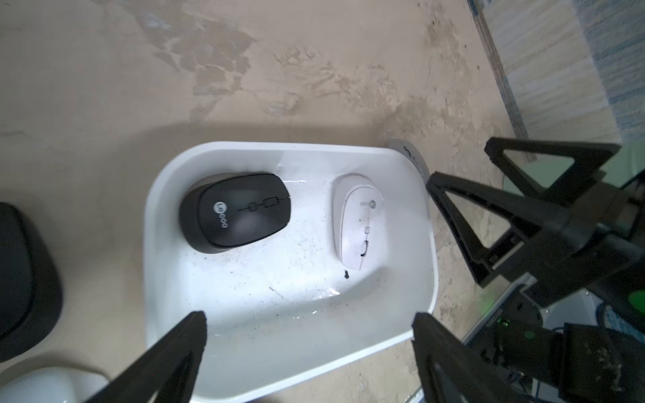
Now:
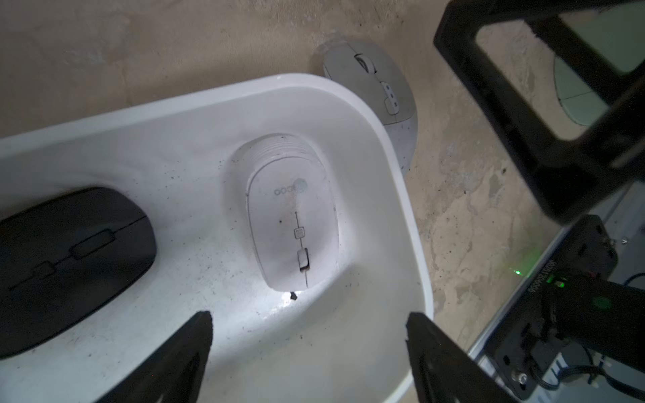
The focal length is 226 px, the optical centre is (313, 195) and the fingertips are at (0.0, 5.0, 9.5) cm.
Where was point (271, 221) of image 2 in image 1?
[355, 219]
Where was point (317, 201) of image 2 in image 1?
[378, 216]
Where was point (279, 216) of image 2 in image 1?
[360, 217]
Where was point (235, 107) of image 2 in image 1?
[347, 156]
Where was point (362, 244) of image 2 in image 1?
[392, 254]
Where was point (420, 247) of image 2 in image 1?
[435, 259]
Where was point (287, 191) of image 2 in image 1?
[366, 205]
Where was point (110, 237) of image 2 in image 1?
[277, 202]
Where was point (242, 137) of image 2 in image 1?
[343, 171]
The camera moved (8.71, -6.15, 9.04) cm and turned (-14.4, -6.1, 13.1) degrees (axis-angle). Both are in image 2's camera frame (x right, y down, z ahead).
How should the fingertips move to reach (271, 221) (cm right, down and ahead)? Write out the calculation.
Match in image 1: (355, 219)
Lens distortion: small
Corrected for the turn = (355, 219) rotated by (14.4, 6.1, -13.1) degrees = (379, 149)
Shift in x = 379 - 271 = 108 px
Pixels from centre = 379 - 313 = 66 px
Depth = (focal length · move right - pixels from centre · move ahead) / shift = (226 · 8.71 - 66 · 9.04) / 108 = (1968.46 - 596.64) / 108 = 1371.82 / 108 = 12.7 cm
Right of the camera = (x - centre x) · depth / focal length = (271 - 313) · 12.7 / 226 = -2.4 cm
Down from the camera = (y - centre y) · depth / focal length = (221 - 195) · 12.7 / 226 = 1.5 cm
From the fingertips = (right, down, depth) - fingertips = (-2.4, 1.5, 12.7) - (0.0, 5.0, 9.5) = (-2.4, -3.5, 3.2) cm
Between the fingers? no
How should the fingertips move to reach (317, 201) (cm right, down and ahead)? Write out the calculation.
Match in image 1: (378, 216)
Lens distortion: small
Corrected for the turn = (378, 216) rotated by (14.4, 6.1, -13.1) degrees = (403, 140)
Shift in x = 403 - 317 = 86 px
Pixels from centre = 403 - 313 = 90 px
Depth = (focal length · move right - pixels from centre · move ahead) / shift = (226 · 8.71 - 90 · 9.04) / 86 = (1968.46 - 813.6) / 86 = 1154.86 / 86 = 13.4 cm
Right of the camera = (x - centre x) · depth / focal length = (317 - 313) · 13.4 / 226 = 0.2 cm
Down from the camera = (y - centre y) · depth / focal length = (201 - 195) · 13.4 / 226 = 0.4 cm
From the fingertips = (right, down, depth) - fingertips = (0.2, 0.4, 13.4) - (0.0, 5.0, 9.5) = (0.2, -4.6, 3.9) cm
Between the fingers? no
